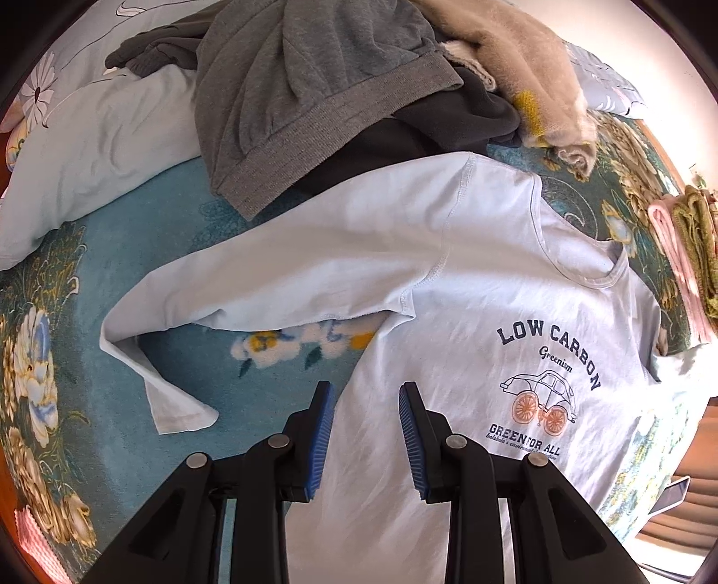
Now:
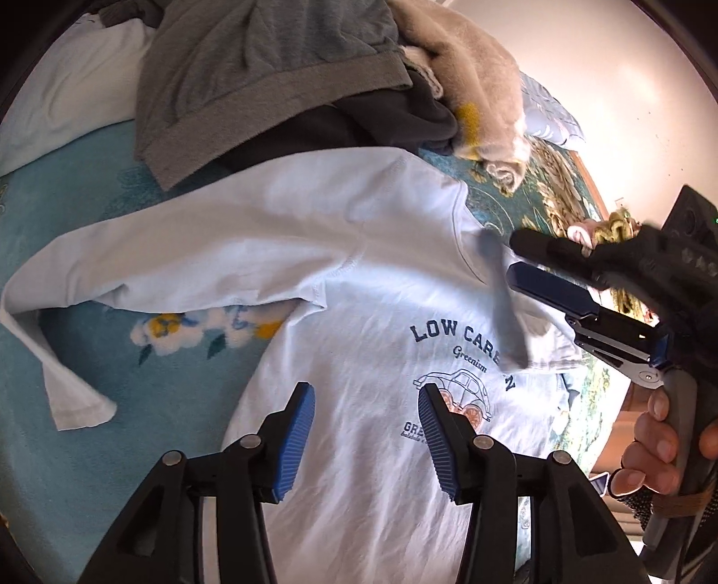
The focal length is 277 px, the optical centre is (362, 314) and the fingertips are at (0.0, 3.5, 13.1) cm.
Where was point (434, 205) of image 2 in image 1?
[511, 203]
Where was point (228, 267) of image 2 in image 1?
[319, 286]
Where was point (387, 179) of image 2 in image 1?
[460, 184]
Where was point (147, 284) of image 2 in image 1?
[242, 307]
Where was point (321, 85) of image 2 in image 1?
[376, 100]
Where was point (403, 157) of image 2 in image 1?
[472, 159]
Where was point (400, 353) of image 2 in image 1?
[488, 357]
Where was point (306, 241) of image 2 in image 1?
[390, 255]
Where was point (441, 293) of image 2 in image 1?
[526, 293]
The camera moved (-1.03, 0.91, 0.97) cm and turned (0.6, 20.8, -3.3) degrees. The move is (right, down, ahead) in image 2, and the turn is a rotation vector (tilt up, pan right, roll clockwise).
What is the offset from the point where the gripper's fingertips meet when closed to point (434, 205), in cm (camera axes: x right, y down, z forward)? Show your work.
Match in image 1: (511, 203)
Lens distortion: too large to triangulate
Depth by eye ≈ 24.7 cm
Right of the camera ≈ 7.0 cm
Down from the camera ≈ -10.6 cm
From the fingertips = (right, down, depth) - fingertips = (7.0, -10.6, 24.7) - (0.0, 3.5, 13.1) = (7.0, -14.1, 11.6) cm
Between the fingers? no
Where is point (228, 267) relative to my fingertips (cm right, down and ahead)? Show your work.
Match in image 1: (319, 286)
Lens distortion: too large to triangulate
Depth by eye ≈ 16.9 cm
Right of the camera ≈ -9.0 cm
Down from the camera ≈ -3.2 cm
From the fingertips = (right, down, depth) - fingertips = (-9.0, -3.2, 16.9) - (0.0, 3.5, 13.1) = (-9.0, -6.7, 3.8) cm
Between the fingers? no
